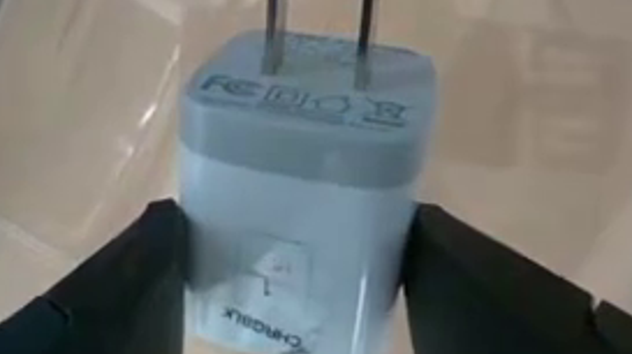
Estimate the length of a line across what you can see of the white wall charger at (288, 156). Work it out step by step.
True span ≈ 2.9 cm
Edge pixels: (182, 133), (414, 185)
Span in pixels = √((414 − 182)² + (185 − 133)²) = 238 px
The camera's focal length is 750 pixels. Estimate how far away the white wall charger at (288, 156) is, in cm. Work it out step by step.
Distance from the camera = focal length × true span / span in pixels = 750 × 2.9 / 238 = 9.1 cm
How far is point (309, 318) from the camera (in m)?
0.096
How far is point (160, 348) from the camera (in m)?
0.065
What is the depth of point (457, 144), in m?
0.161
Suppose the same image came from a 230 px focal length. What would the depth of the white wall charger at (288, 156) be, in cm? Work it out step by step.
Distance from the camera = focal length × true span / span in pixels = 230 × 2.9 / 238 = 2.8 cm
